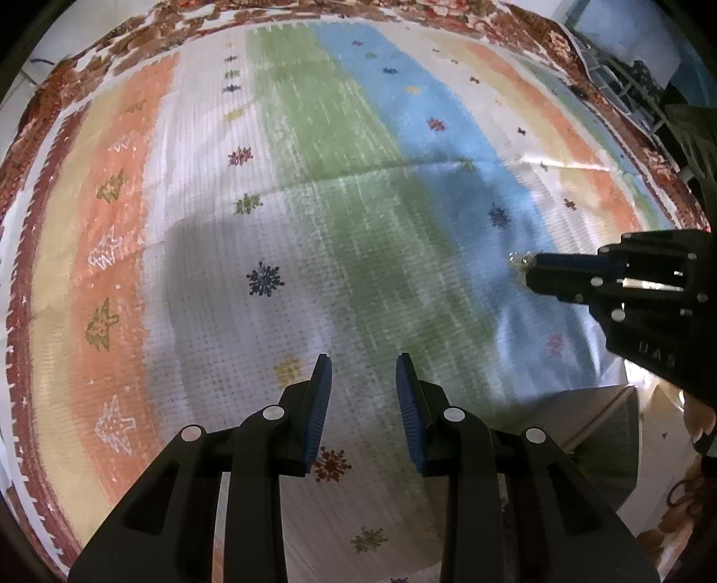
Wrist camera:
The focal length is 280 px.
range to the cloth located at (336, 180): 19.3 cm
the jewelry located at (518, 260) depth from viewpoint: 15.1 cm
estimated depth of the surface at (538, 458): 5.4 cm
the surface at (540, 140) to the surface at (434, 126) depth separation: 4.2 cm
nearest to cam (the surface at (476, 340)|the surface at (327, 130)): The surface at (476, 340)
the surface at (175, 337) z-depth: 14.0 cm
